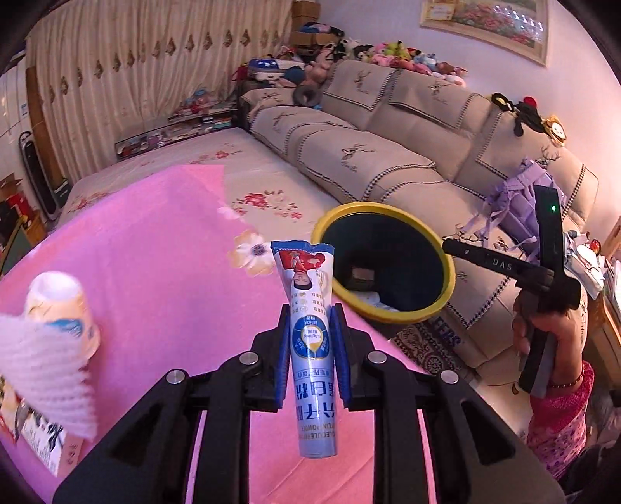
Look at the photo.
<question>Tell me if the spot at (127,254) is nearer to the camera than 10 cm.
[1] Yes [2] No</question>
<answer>[2] No</answer>
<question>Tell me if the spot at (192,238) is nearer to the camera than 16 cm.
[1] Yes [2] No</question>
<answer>[2] No</answer>
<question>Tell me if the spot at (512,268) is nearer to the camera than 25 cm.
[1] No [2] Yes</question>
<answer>[2] Yes</answer>
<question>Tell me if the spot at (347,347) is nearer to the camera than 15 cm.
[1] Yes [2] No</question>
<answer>[1] Yes</answer>
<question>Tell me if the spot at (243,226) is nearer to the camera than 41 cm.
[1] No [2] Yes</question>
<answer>[2] Yes</answer>
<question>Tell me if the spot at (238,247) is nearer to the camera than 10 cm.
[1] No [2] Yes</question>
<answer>[1] No</answer>
